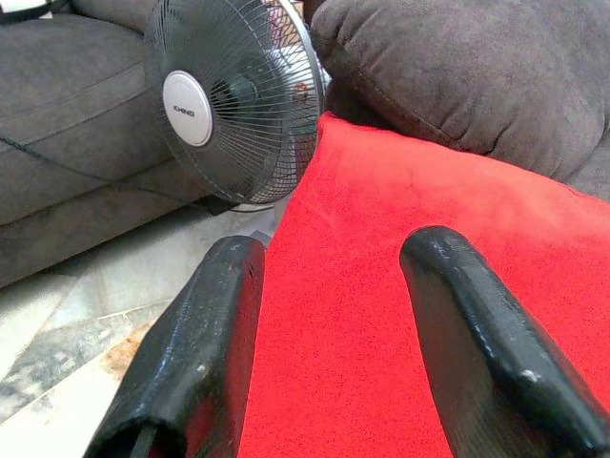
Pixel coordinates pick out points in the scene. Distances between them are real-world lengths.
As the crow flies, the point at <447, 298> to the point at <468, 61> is 10.6 in.
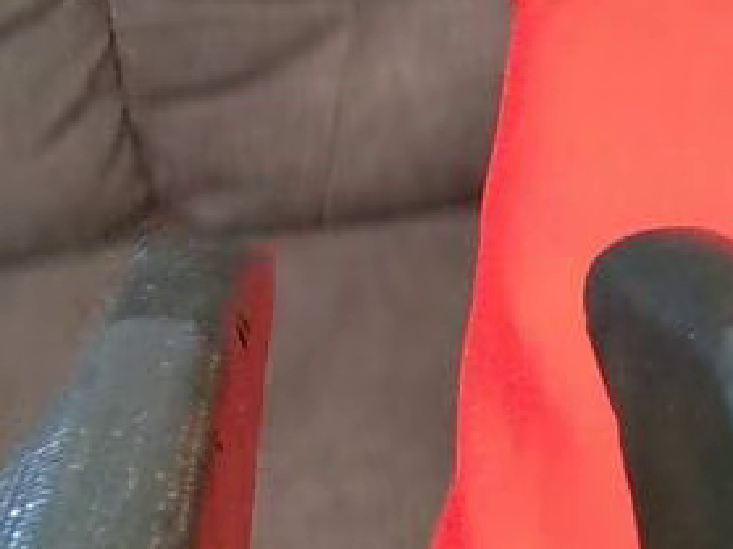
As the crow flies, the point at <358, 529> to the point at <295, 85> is 10.3 in.
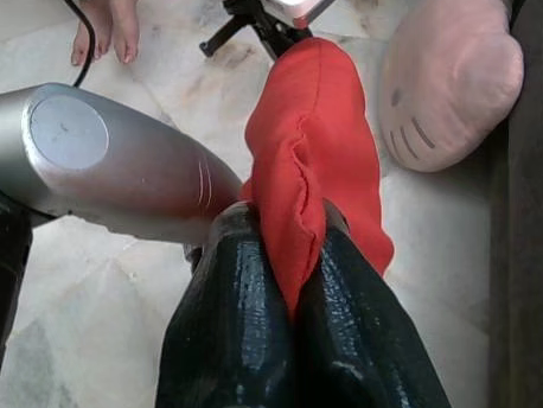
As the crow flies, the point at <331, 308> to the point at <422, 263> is 36.0 in.
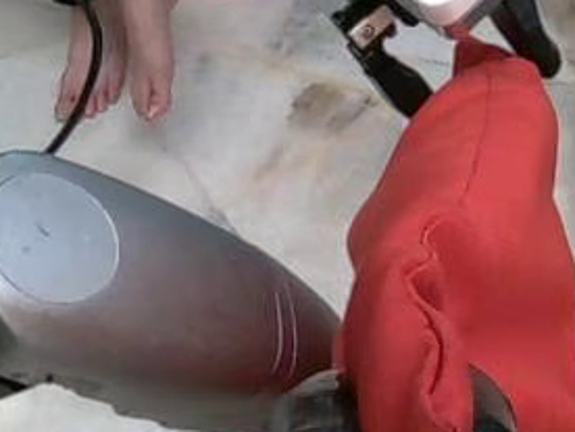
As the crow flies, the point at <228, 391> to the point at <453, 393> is 13.7 in.
